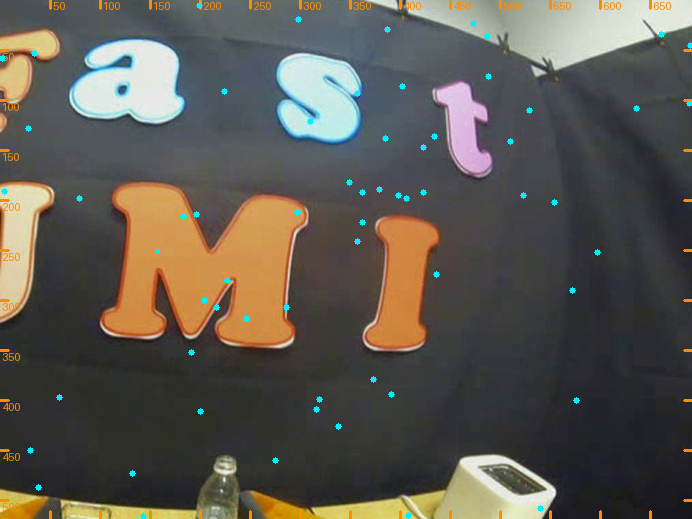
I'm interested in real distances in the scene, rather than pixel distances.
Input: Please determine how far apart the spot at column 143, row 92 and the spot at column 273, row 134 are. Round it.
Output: Somewhere around 10 in.
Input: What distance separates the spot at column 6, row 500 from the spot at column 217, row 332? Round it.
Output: Looks like 21 in.
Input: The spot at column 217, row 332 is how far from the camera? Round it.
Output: 29 in, roughly.
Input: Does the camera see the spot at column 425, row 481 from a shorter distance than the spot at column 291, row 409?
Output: No
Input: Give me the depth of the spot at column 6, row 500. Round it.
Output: Estimated at 18 in.
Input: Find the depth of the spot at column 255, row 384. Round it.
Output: It's about 31 in away.
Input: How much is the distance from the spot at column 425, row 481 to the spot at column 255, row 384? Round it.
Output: Approximately 22 in.
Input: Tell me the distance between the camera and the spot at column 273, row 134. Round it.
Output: Its depth is about 31 in.
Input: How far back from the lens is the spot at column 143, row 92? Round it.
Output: Approximately 27 in.
